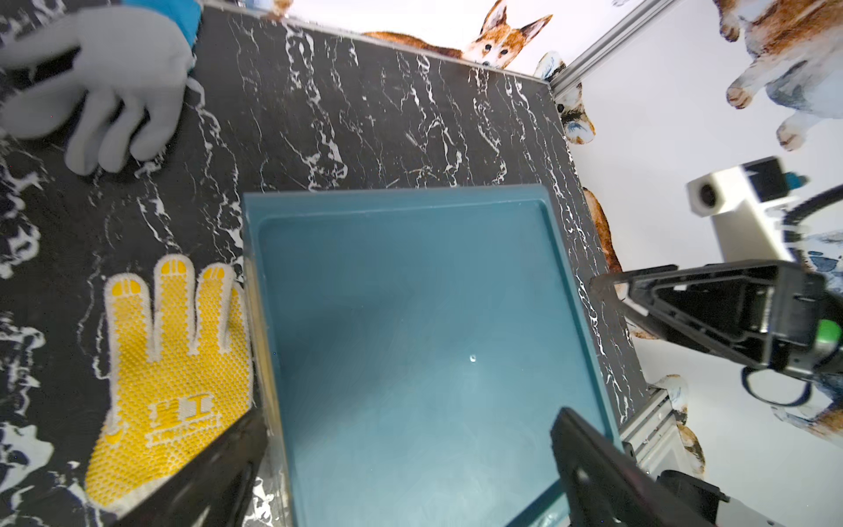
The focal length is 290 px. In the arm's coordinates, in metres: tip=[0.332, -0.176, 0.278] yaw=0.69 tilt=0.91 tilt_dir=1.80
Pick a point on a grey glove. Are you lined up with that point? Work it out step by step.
Grey glove: at (133, 63)
Going straight down, the gripper lands at: (371, 409)
Offset right in the image ≈ -0.181 m
Offset up in the image ≈ 0.275 m
Image right, in the arm's axes = (cos(yaw), sin(yaw)) = (cos(0.69), sin(0.69)) = (0.771, 0.637)
Image up, in the arm's axes = (-sin(yaw), cos(yaw)) = (-0.637, 0.771)
Move = offset right × image right + offset up × image up = -0.181 × (0.771, 0.637) + 0.275 × (-0.637, 0.771) = (-0.315, 0.097) m
New position = tip + move = (0.332, -0.176) + (-0.315, 0.097) = (0.017, -0.079) m
Length of the move = √((-0.315)² + 0.097²) = 0.330 m
Lined up (within 0.02 m)? 0.330 ≥ 0.02, so no
